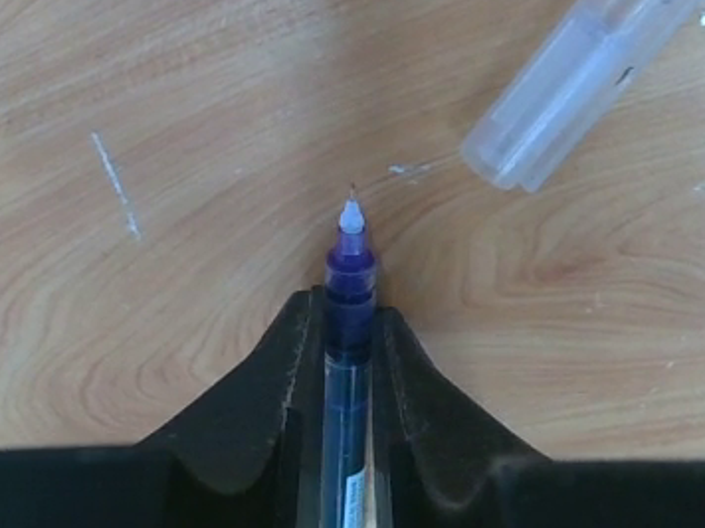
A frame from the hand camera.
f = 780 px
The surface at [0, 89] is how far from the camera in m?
0.14
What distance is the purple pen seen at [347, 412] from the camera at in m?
0.15
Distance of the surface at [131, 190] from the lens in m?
0.15
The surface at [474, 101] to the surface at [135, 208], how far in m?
0.07
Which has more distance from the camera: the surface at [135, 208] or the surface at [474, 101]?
surface at [135, 208]
